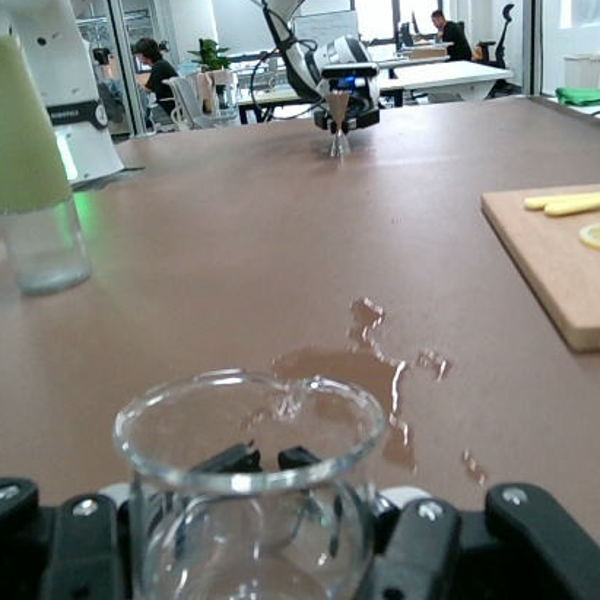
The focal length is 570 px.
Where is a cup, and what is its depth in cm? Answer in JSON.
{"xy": [269, 527], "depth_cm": 12.3}
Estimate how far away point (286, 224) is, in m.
0.68
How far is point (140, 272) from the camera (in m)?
0.58
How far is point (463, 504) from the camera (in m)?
0.25
